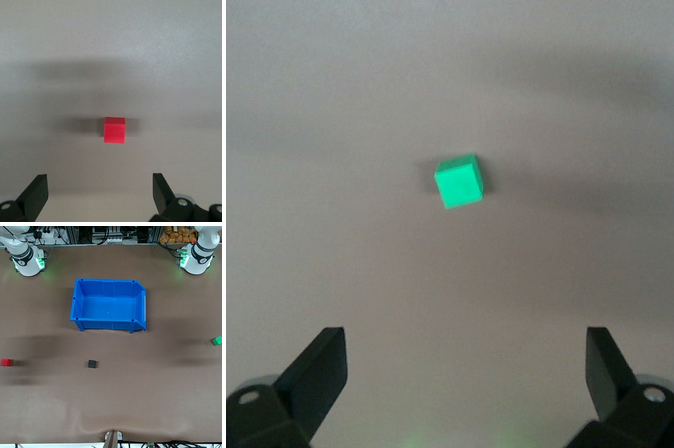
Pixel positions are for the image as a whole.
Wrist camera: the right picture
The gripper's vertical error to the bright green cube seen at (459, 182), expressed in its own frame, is 0.061 metres up.
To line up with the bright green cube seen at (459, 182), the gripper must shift left.
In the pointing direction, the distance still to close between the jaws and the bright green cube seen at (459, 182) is 0.196 metres.
